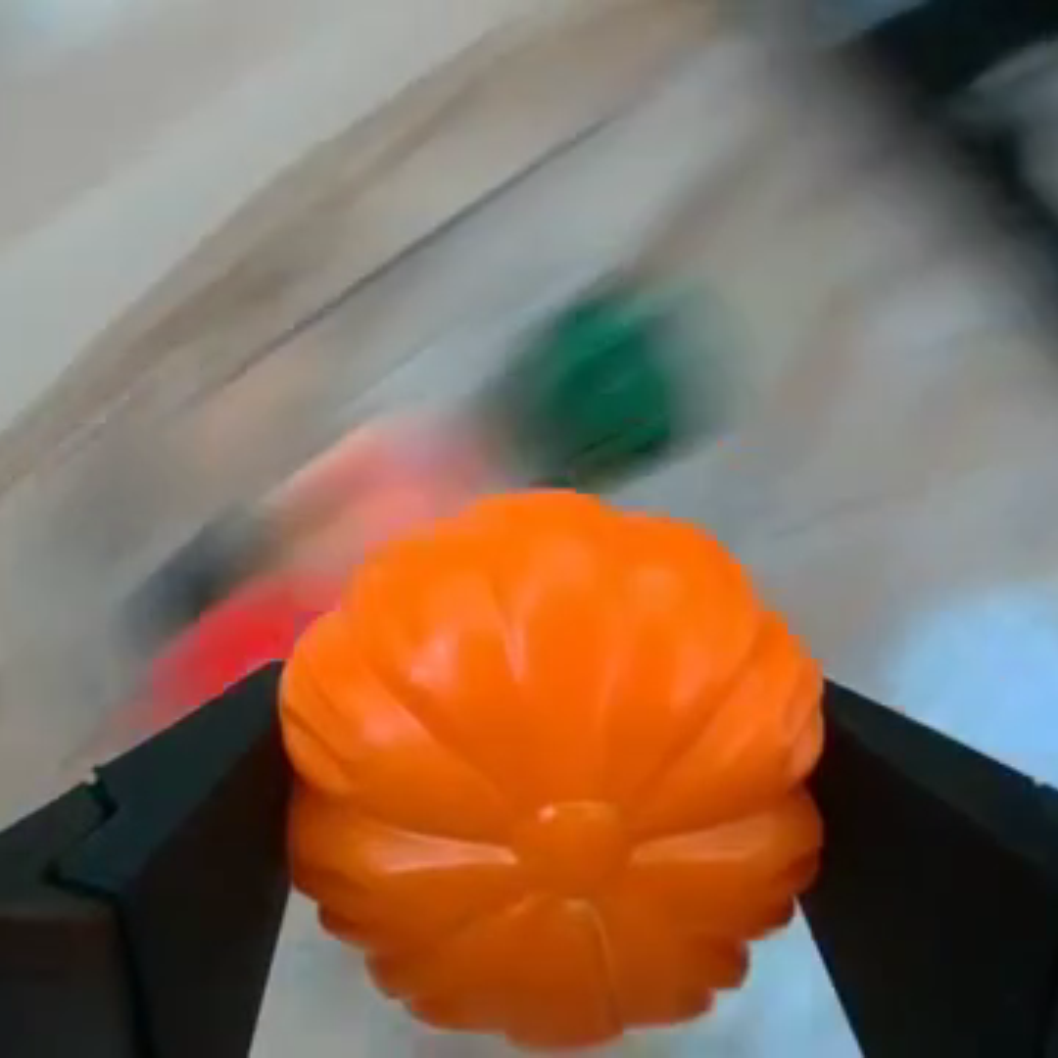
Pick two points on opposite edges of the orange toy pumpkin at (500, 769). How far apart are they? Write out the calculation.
Real size ≈ 4.4 cm
Endpoints: (295, 769), (809, 769)
Size in pixels = 809 − 295 = 514 px
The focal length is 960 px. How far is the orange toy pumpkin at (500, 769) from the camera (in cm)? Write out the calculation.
Depth = focal length × real size ÷ size in pixels = 960 × 4.4 ÷ 514 = 8.2 cm
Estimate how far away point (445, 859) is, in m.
0.077
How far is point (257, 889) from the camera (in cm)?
8.9
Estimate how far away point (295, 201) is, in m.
0.325
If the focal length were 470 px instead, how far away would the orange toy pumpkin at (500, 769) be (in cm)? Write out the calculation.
Depth = focal length × real size ÷ size in pixels = 470 × 4.4 ÷ 514 = 4.0 cm
